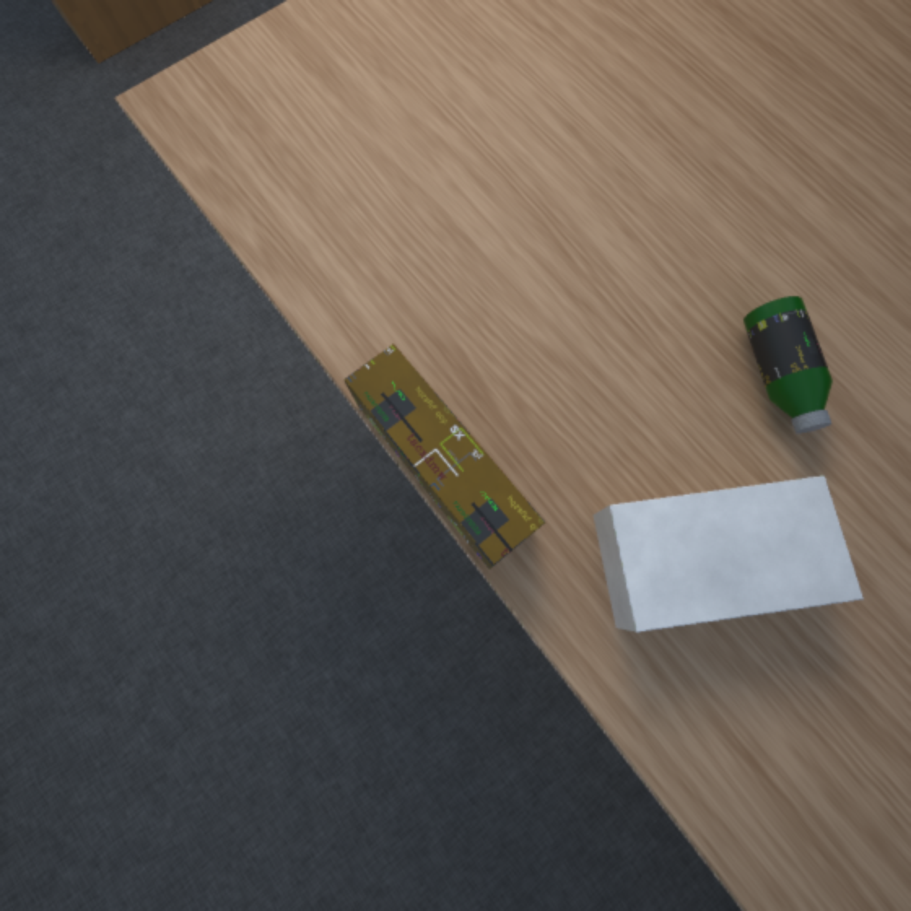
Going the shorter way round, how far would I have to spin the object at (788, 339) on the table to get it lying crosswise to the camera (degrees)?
81
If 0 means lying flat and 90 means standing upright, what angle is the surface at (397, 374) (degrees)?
0
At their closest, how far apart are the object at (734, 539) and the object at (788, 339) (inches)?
2.0
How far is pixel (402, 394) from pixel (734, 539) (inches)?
12.2
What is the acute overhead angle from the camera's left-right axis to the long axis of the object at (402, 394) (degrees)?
51
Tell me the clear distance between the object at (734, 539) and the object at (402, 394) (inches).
2.3
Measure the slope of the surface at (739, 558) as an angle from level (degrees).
0
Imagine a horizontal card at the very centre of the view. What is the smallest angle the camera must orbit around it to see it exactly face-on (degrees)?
15
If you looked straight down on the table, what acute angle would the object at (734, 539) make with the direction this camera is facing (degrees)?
84
